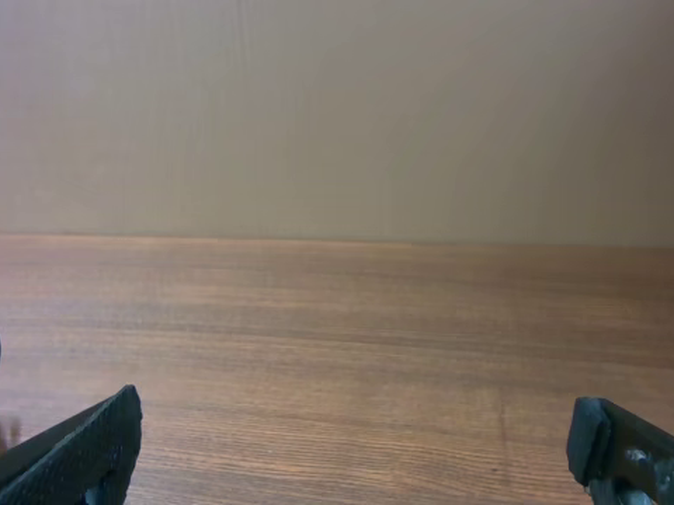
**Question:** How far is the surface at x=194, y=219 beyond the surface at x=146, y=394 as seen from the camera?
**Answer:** 28.8 cm

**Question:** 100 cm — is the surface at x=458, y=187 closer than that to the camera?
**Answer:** yep

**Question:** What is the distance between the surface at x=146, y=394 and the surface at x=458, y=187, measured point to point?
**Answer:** 42.5 cm

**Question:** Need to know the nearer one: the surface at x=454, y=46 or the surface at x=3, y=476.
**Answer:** the surface at x=3, y=476

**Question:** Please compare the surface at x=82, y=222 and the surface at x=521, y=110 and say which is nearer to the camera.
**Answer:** the surface at x=521, y=110

